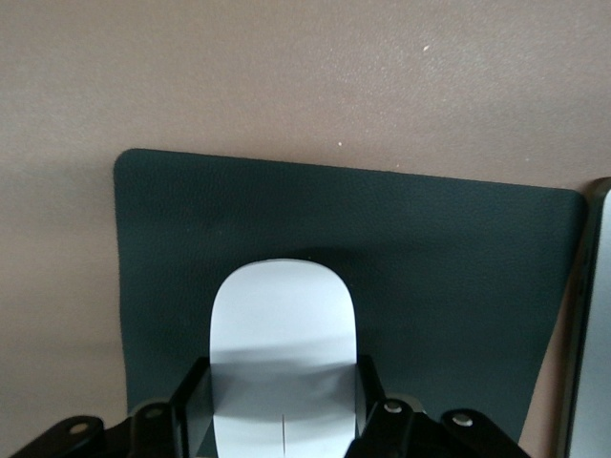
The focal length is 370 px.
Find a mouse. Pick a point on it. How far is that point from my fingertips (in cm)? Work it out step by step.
Where the fingertips would meet: at (285, 372), depth ≈ 16.4 cm
Mouse: at (281, 343), depth ≈ 15.3 cm
Forward = object depth − fingertip depth = 15.3 − 16.4 = -1.1 cm
Right of the fingertips ≈ -0.1 cm
Down from the fingertips ≈ -1.6 cm
Total distance = √(forward² + right² + down²) = √((-1.1)² + (-0.1)² + (-1.6)²) = 1.9 cm
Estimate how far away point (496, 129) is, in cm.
15.5
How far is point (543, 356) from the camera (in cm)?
18.2
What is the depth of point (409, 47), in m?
0.147
